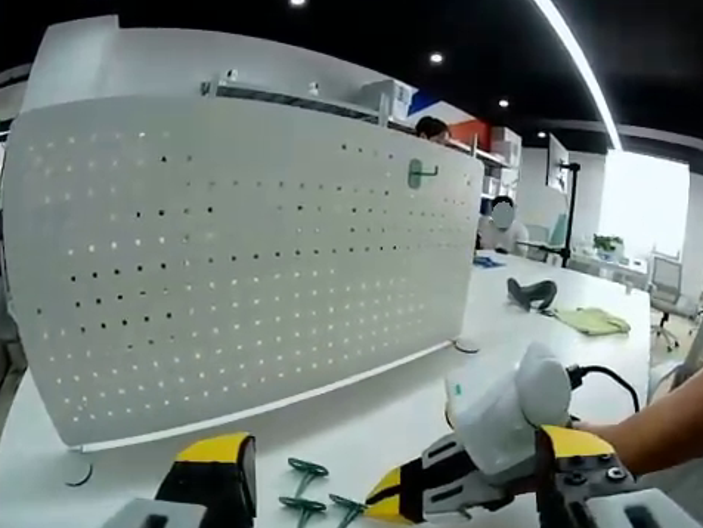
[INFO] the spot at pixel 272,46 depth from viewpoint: 2424 millimeters
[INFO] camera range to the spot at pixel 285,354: 380 millimeters
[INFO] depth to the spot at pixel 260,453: 296 millimeters
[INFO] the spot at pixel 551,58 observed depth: 2383 millimeters
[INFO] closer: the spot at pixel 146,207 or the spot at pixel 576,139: the spot at pixel 146,207
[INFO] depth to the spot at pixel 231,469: 76 millimeters
